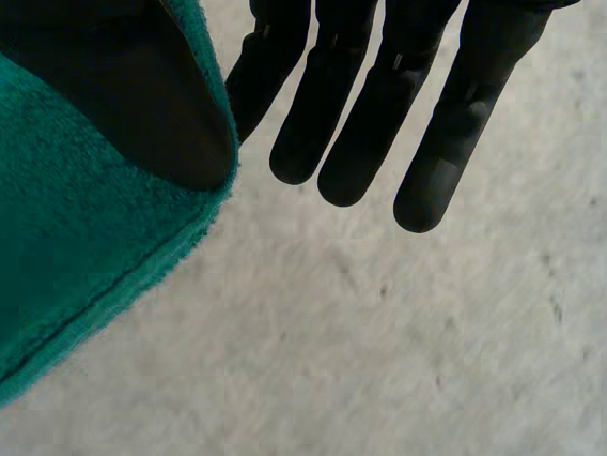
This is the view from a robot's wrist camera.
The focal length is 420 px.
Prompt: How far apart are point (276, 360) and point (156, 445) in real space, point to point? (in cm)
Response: 17.3 centimeters or so.

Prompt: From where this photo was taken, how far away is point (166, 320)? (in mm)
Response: Estimated at 506 millimeters.

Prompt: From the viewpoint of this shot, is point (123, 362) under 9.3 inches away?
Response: No.

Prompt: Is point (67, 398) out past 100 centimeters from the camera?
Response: No.

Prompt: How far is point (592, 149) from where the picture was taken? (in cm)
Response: I'd estimate 60.3 centimeters.

